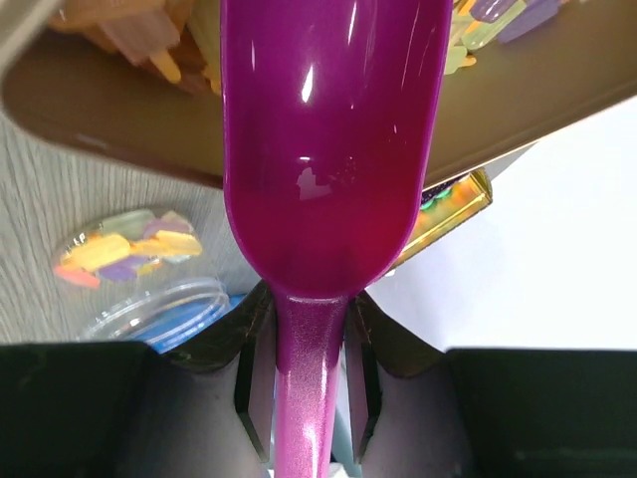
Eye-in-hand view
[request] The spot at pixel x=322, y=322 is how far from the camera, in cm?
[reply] 12
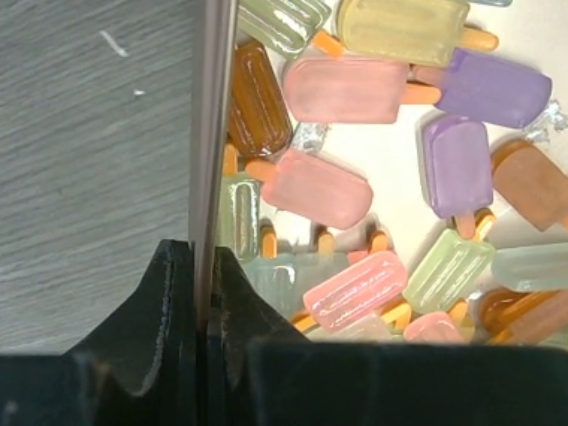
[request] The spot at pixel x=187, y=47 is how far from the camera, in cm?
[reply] 18
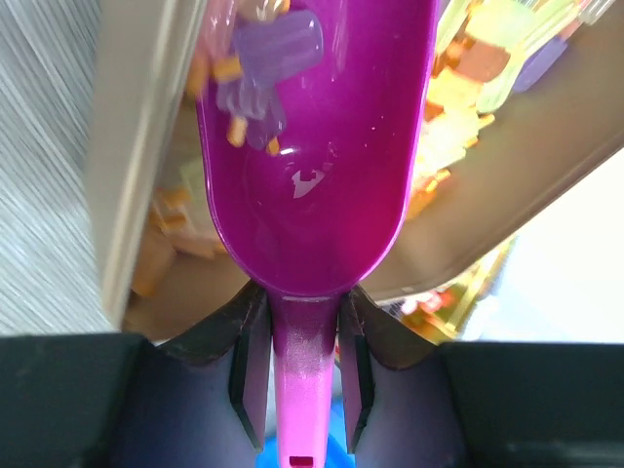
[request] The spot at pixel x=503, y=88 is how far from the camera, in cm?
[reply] 18
